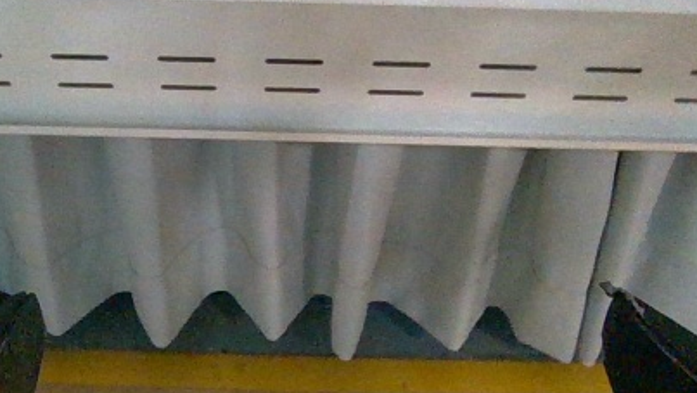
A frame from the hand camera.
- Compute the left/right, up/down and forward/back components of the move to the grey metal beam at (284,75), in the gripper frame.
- right 21 millimeters / down 147 millimeters / forward 419 millimeters
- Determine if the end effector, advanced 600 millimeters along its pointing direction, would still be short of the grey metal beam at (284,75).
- nope
